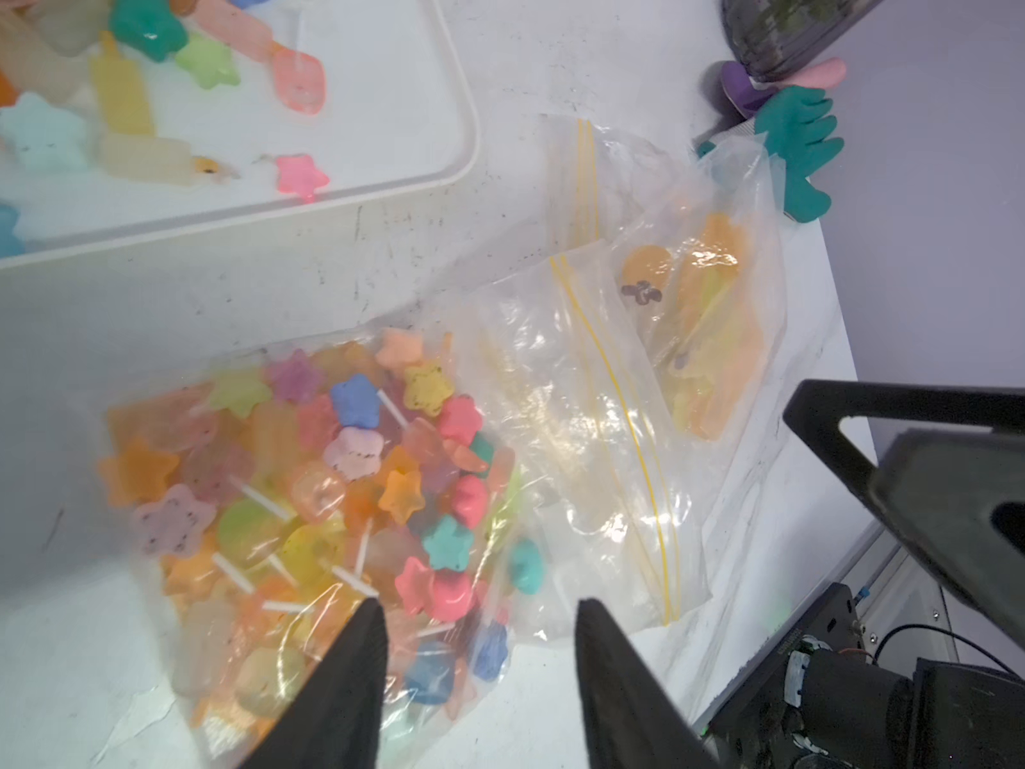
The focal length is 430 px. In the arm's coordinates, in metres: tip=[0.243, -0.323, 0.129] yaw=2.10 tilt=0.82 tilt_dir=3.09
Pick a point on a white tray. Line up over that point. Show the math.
White tray: at (392, 137)
Going straight down, the gripper lands at: (363, 551)
Gap right in the image ≈ 0.004 m
Gap up in the image ≈ 0.183 m
Image right, in the arm's axes = (cos(yaw), sin(yaw)) = (cos(2.10), sin(2.10)) = (-0.505, 0.863)
Image up, in the arm's axes = (-sin(yaw), cos(yaw)) = (-0.863, -0.505)
Move = gap right × image right + gap up × image up = 0.004 × (-0.505, 0.863) + 0.183 × (-0.863, -0.505) = (-0.160, -0.089) m
New position = tip + move = (0.243, -0.323) + (-0.160, -0.089) = (0.083, -0.412) m
Length of the move = √((-0.160)² + (-0.089)²) = 0.183 m
Lined up before moving (within 0.02 m)? 0.183 ≥ 0.02, so no
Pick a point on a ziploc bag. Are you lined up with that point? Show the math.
Ziploc bag: at (307, 473)
Going straight down, the gripper lands at: (363, 551)
Gap right in the image ≈ -0.024 m
Gap up in the image ≈ 0.030 m
Image right, in the arm's axes = (cos(yaw), sin(yaw)) = (cos(2.10), sin(2.10)) = (-0.505, 0.863)
Image up, in the arm's axes = (-sin(yaw), cos(yaw)) = (-0.863, -0.505)
Move = gap right × image right + gap up × image up = -0.024 × (-0.505, 0.863) + 0.030 × (-0.863, -0.505) = (-0.014, -0.036) m
New position = tip + move = (0.243, -0.323) + (-0.014, -0.036) = (0.229, -0.359) m
Length of the move = √((-0.014)² + (-0.036)²) = 0.039 m
Lined up (within 0.02 m)? 0.039 ≥ 0.02, so no
